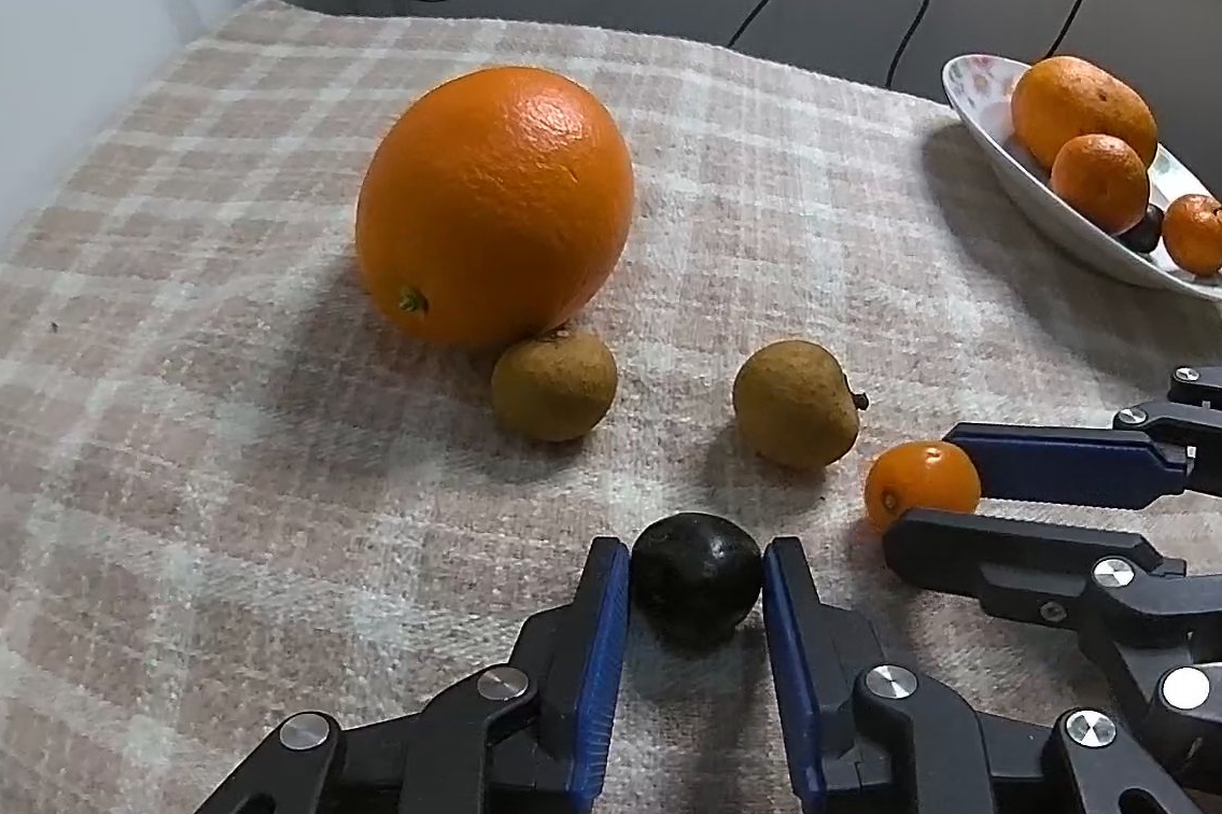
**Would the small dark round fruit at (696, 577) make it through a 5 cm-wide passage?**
Yep

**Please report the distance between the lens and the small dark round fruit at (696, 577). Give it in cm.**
11.2 cm or so.

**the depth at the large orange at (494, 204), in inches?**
Depth: 4.8 in.

